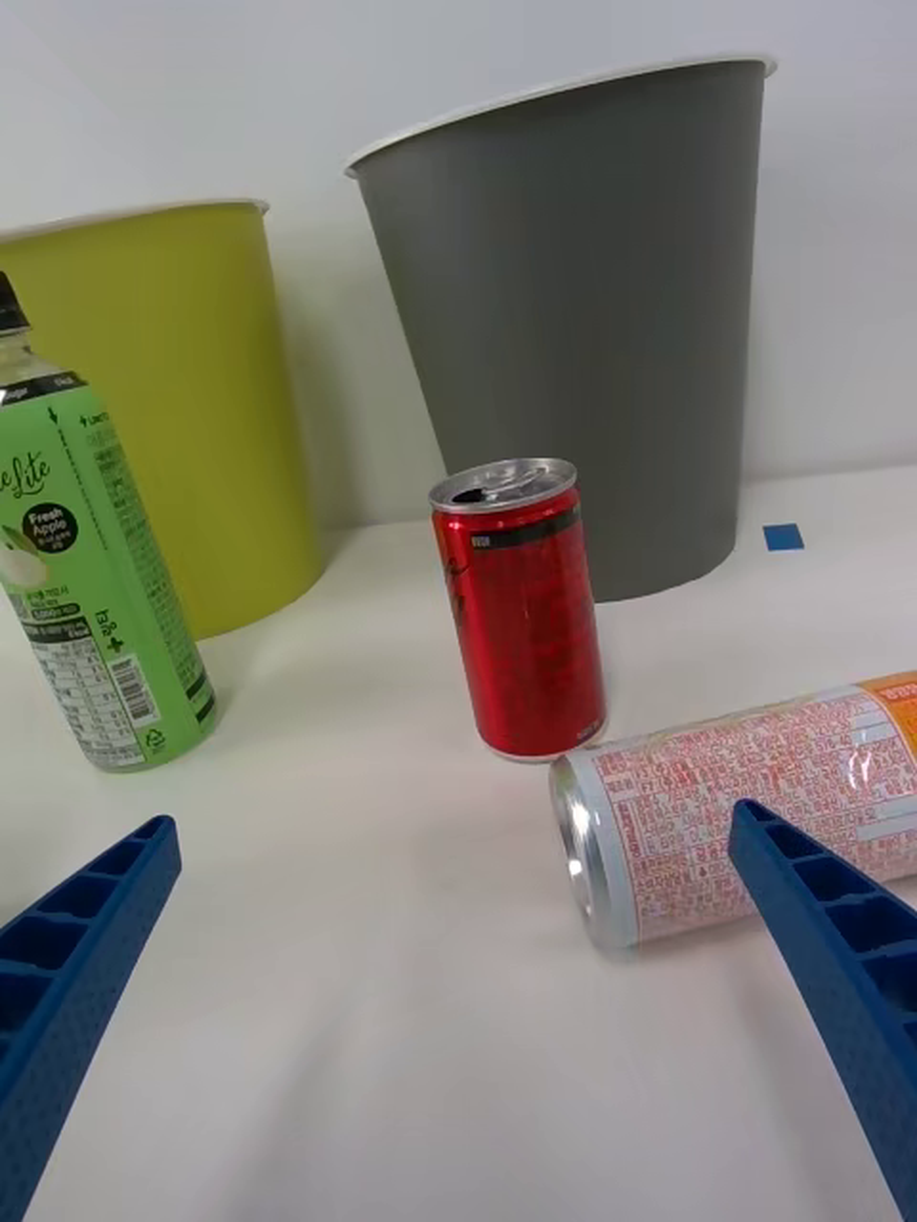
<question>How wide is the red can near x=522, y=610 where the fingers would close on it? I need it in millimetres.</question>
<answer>About 51 millimetres</answer>
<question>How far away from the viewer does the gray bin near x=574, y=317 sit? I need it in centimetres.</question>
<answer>About 33.2 centimetres</answer>
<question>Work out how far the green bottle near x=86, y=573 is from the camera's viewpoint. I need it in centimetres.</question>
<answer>About 29.1 centimetres</answer>
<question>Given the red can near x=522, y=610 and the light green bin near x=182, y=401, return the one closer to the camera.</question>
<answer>The red can</answer>
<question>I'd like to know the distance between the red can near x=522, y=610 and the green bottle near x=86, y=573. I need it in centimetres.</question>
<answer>About 17.0 centimetres</answer>
